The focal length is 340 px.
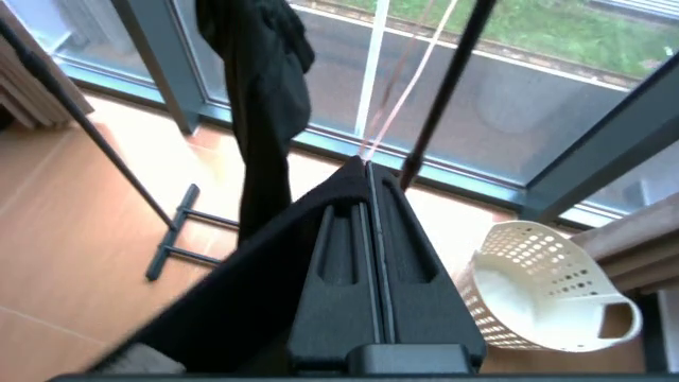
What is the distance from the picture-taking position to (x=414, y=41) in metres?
1.001

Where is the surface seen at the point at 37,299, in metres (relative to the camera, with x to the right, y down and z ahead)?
(-1.036, 0.371, 1.181)

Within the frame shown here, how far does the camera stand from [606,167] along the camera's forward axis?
960mm

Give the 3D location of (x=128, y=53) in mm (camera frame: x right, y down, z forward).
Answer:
(-871, -580, 1428)

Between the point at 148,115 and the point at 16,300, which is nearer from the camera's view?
the point at 16,300

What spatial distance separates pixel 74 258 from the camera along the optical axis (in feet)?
4.116

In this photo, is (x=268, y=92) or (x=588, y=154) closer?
(x=268, y=92)

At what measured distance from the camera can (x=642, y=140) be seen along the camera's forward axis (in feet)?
2.780

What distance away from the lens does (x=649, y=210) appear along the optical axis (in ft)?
3.184

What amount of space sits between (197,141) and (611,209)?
1755 mm

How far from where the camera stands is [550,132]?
1.143 meters

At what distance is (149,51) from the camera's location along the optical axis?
3.716ft

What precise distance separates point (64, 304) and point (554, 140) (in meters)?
1.778

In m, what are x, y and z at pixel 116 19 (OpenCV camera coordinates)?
(-0.821, -0.641, 1.266)

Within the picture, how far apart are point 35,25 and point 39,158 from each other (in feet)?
1.848

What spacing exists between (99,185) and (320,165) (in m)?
0.908

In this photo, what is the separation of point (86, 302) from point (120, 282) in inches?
4.70

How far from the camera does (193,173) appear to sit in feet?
4.726

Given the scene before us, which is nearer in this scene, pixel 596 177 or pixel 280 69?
pixel 280 69

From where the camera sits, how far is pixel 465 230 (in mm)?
1392

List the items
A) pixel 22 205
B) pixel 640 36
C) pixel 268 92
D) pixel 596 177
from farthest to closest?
pixel 22 205 > pixel 596 177 > pixel 640 36 > pixel 268 92

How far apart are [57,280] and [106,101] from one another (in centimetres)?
83.2

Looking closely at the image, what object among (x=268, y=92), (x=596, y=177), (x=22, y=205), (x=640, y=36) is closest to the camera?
(x=268, y=92)
